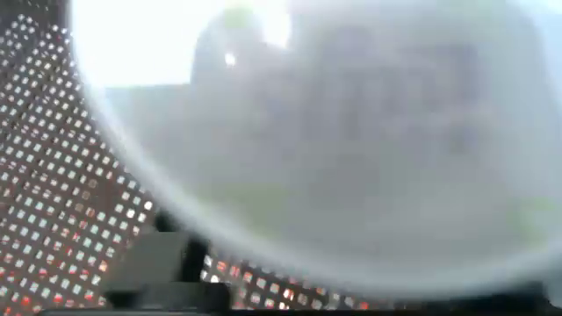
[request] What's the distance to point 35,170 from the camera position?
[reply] It's about 0.272 meters away.
